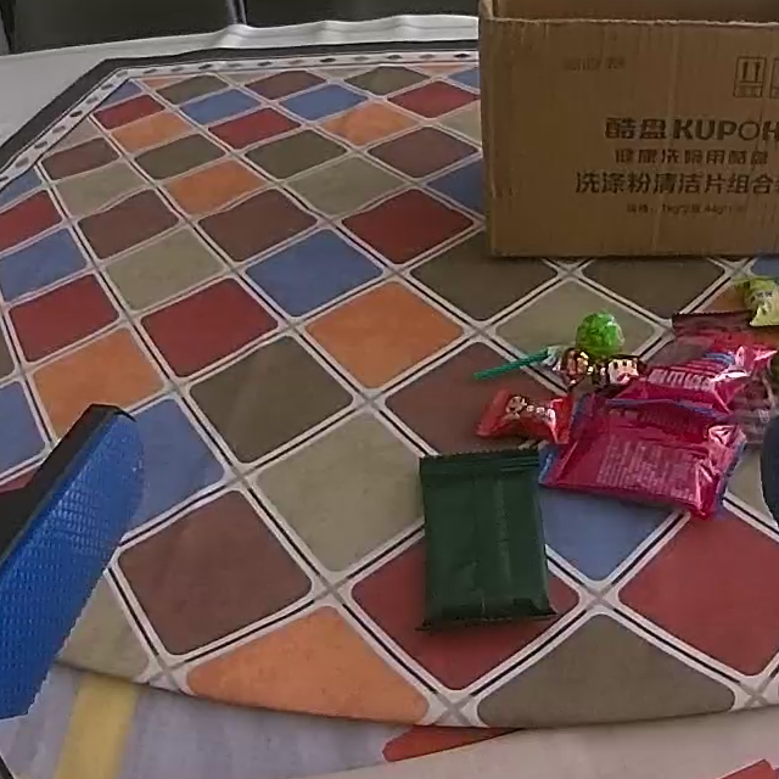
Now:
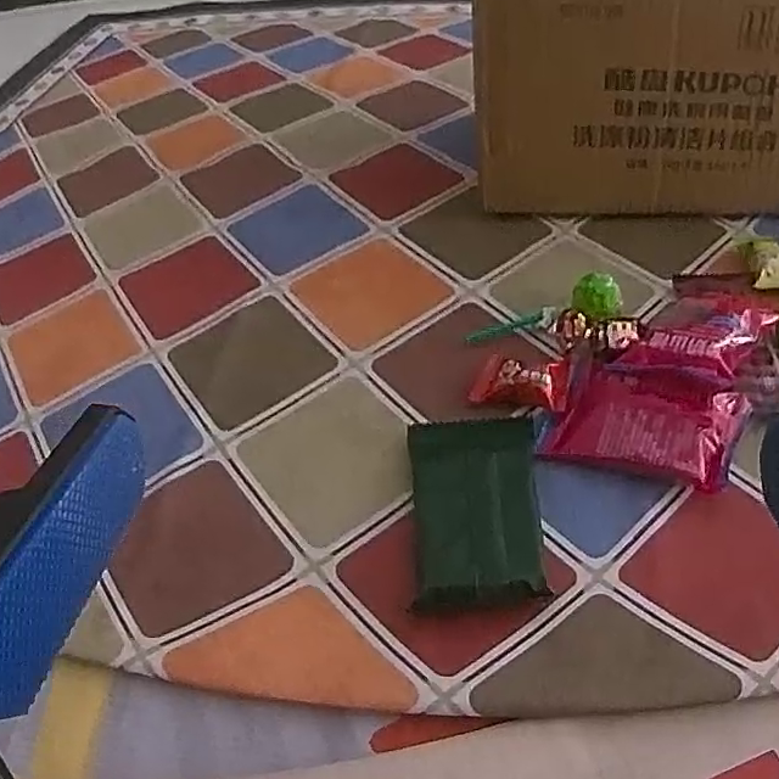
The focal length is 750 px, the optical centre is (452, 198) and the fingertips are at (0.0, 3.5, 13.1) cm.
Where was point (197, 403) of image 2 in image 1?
[218, 436]
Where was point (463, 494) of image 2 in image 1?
[471, 520]
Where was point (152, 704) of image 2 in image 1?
[174, 716]
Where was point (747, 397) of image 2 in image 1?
[742, 429]
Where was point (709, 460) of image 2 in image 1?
[704, 489]
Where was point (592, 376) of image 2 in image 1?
[594, 411]
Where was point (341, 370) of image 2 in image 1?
[356, 406]
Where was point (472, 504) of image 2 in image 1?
[479, 529]
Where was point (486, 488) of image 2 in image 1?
[492, 514]
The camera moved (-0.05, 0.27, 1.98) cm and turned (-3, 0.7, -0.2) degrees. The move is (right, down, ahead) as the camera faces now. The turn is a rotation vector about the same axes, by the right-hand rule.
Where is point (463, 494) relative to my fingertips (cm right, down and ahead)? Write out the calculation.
Match in image 1: (471, 520)
Lens distortion: too large to triangulate
Estimated depth ≈ 27.5 cm
Right of the camera ≈ 0.4 cm
Down from the camera ≈ 11.5 cm
From the fingertips = (right, down, depth) - fingertips = (0.4, 11.5, 27.5) - (0.0, 3.5, 13.1) = (0.4, 8.0, 14.4) cm
Would the fingertips close on that exact spot? no
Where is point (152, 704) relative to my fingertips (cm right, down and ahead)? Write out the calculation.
Match in image 1: (174, 716)
Lens distortion: too large to triangulate
Estimated depth ≈ 20.2 cm
Right of the camera ≈ -10.4 cm
Down from the camera ≈ 17.6 cm
From the fingertips = (right, down, depth) - fingertips = (-10.4, 17.6, 20.2) - (0.0, 3.5, 13.1) = (-10.4, 14.1, 7.1) cm
Would the fingertips close on that exact spot? no
